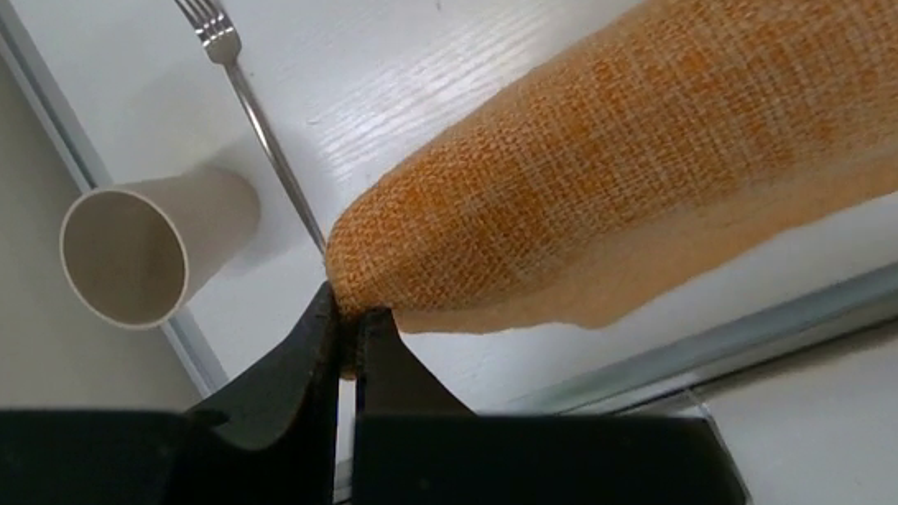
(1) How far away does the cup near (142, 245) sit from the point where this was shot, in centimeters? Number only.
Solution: 43.6
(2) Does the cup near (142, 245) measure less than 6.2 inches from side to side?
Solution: yes
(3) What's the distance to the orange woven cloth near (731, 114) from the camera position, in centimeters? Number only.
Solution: 12.3
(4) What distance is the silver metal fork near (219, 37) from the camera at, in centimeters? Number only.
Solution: 45.9
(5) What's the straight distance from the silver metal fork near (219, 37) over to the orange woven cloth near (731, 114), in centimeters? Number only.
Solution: 39.7
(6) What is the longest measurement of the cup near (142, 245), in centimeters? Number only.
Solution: 13.1
